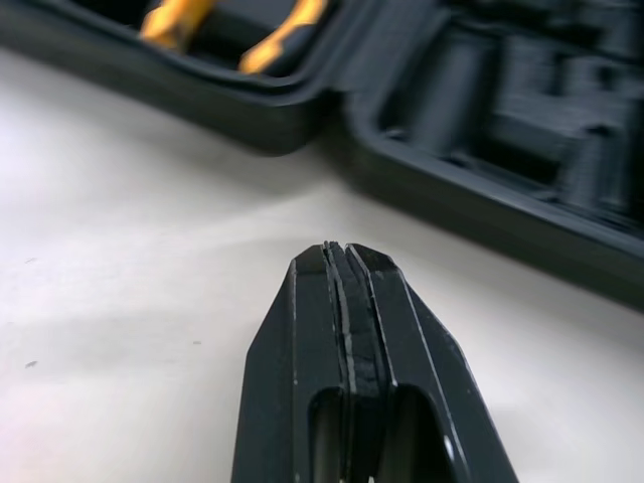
how far the surface at 524,209 from the case at 483,151
[cm] Number only.
=> 2.4
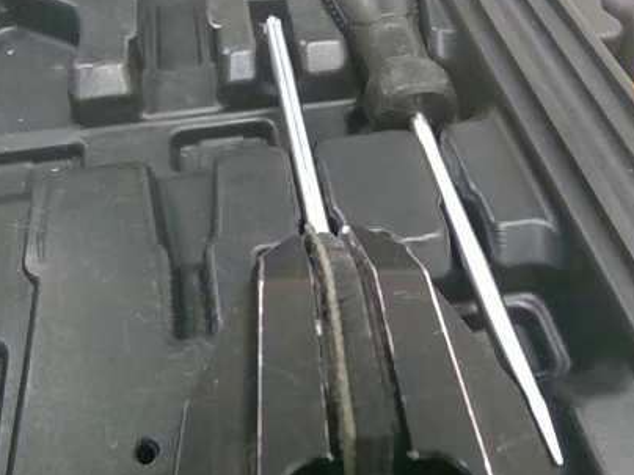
how far the thin screwdriver at 292,119 from the surface at 93,140
[cm] Number only.
=> 4.8
